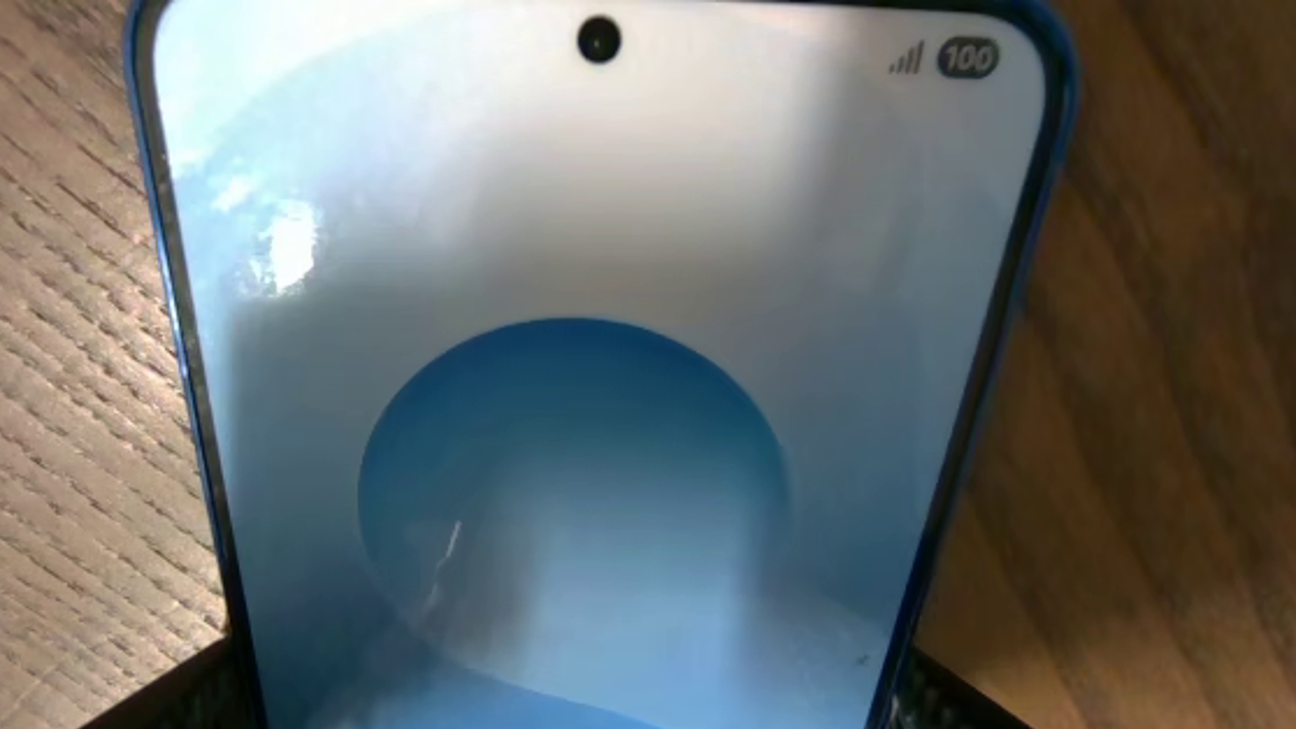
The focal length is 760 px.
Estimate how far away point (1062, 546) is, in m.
0.089
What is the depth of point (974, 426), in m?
0.074
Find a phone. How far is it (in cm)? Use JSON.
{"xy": [595, 244], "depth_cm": 6.8}
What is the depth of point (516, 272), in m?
0.069
